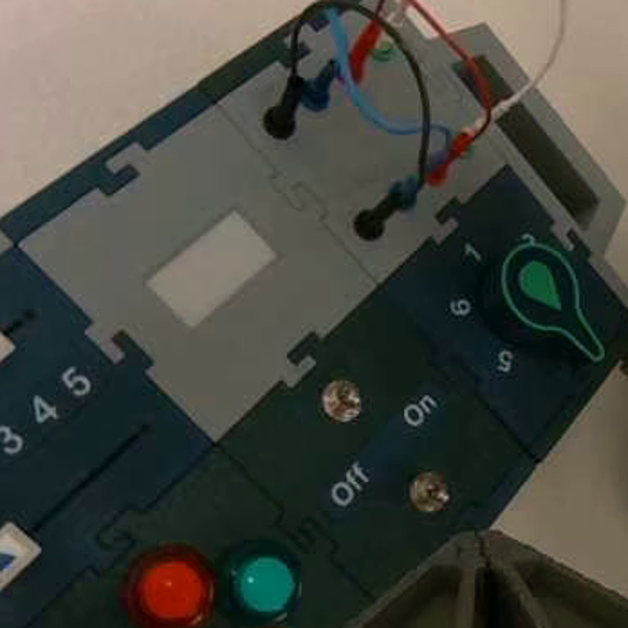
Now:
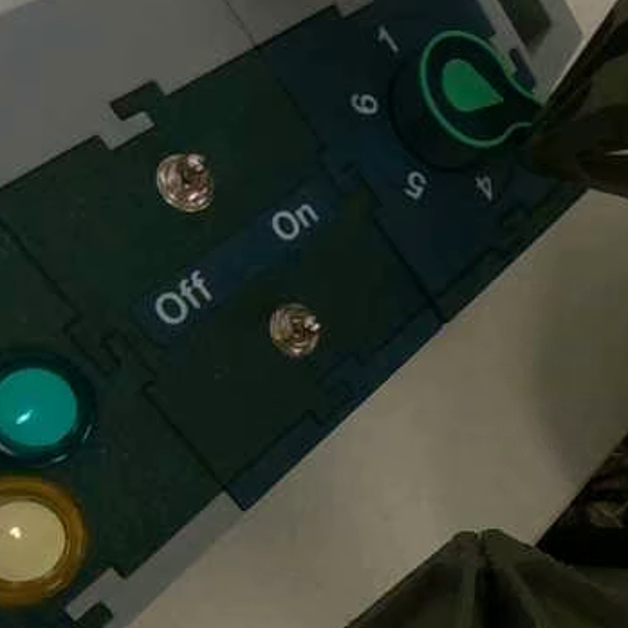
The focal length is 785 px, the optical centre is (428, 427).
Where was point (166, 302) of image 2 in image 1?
[339, 490]
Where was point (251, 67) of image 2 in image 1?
[377, 303]
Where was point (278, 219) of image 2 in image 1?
[408, 411]
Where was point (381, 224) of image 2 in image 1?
[482, 397]
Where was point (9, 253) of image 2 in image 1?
[237, 477]
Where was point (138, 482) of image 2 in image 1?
[333, 622]
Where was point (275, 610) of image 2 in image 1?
out of view
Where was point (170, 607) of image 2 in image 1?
out of view
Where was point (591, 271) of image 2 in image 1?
out of view
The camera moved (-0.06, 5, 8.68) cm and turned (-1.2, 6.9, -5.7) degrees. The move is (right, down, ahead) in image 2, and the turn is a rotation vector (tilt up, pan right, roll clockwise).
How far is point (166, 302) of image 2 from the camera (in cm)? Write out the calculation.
In image 1: (339, 490)
Lens distortion: small
Without the rotation = (339, 490) rotated by (1.2, -6.9, 5.7) degrees = (237, 461)
Disparity in y = 461 − 302 = 159 px
Pixels from centre = 461 − 427 = 34 px
Depth = (focal length × move down − pixels from centre × move ahead) ÷ disparity = (785 × 5 − 34 × 8.68) ÷ 159 = (3925 − 295.12) ÷ 159 = 3629.88 ÷ 159 = 22.8 cm
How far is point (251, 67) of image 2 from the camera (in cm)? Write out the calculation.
In image 1: (377, 303)
Lens distortion: small
Without the rotation = (377, 303) rotated by (1.2, -6.9, 5.7) degrees = (294, 275)
Disparity in y = 275 − 67 = 208 px
Pixels from centre = 275 − 427 = -152 px
Depth = (focal length × move down − pixels from centre × move ahead) ÷ disparity = (785 × 5 − (-152) × 8.68) ÷ 208 = (3925 − (-1319.36)) ÷ 208 = 5244.36 ÷ 208 = 25.2 cm
